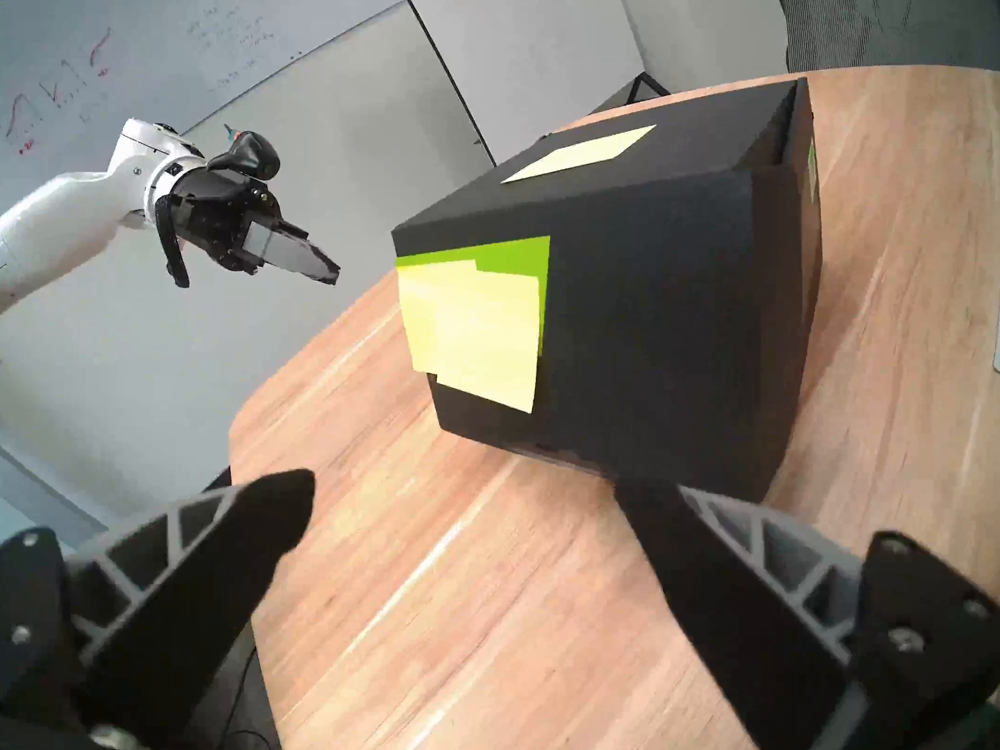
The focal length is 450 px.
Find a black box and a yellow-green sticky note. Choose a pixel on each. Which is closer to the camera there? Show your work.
Black box: at (686, 241), depth ≈ 17.7 cm
Yellow-green sticky note: at (487, 348), depth ≈ 27.0 cm
Depths: 17.7 < 27.0
Closer: black box
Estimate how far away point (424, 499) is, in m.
0.378
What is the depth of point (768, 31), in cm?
184.2
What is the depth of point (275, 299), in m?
1.905
